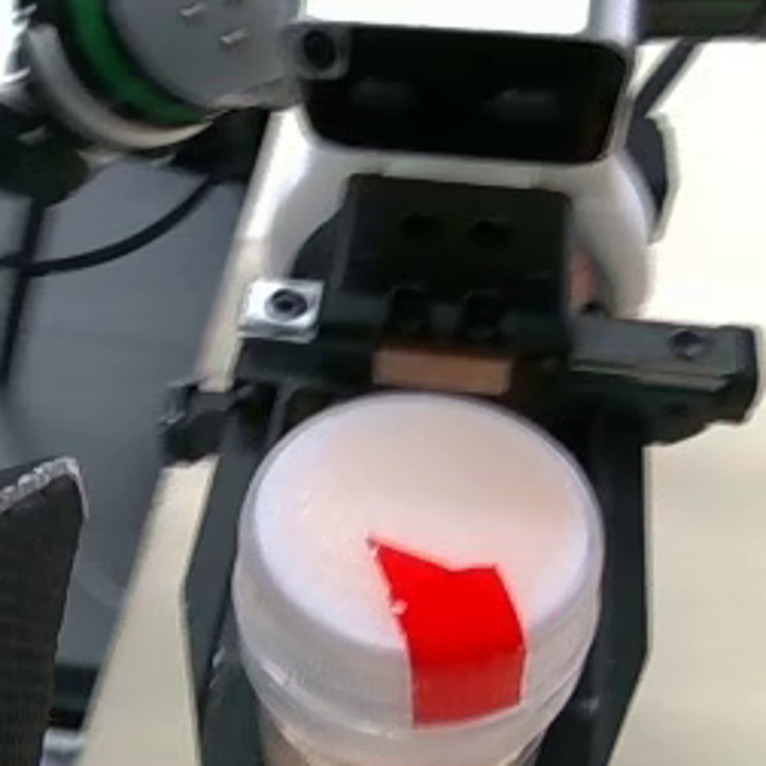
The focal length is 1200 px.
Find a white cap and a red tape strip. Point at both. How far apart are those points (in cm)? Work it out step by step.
White cap: at (442, 478), depth ~ 12.4 cm
Red tape strip: at (454, 615), depth ~ 11.2 cm
Gap across the image ~ 1.2 cm
Depth gap = 12.4 - 11.2 = 1.2 cm
Distance = sqrt(gap across the image**2 + depth gap**2) = sqrt(1.2**2 + 1.2**2) = 1.7 cm
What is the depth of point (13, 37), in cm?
32.5
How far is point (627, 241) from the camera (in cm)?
19.5
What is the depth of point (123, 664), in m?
0.327
